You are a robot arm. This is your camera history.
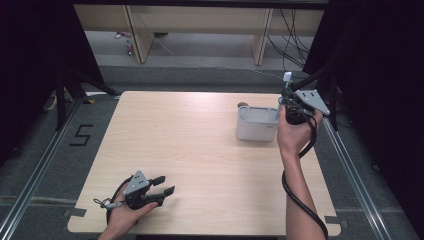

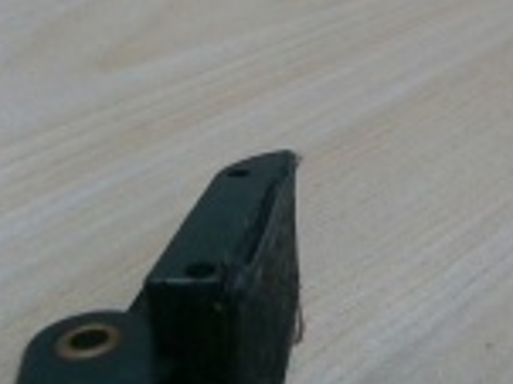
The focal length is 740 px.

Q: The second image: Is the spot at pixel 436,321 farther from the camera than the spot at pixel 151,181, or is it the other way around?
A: The spot at pixel 151,181.
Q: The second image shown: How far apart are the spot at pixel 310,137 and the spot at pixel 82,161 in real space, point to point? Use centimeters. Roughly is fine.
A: 5 centimetres.
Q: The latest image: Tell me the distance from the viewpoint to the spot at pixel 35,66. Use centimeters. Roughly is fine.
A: 18 centimetres.
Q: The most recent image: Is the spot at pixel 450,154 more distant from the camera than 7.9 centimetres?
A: Yes.
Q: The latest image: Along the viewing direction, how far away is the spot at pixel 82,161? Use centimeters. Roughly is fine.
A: 16 centimetres.
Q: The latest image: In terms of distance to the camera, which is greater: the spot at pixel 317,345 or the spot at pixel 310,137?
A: The spot at pixel 310,137.
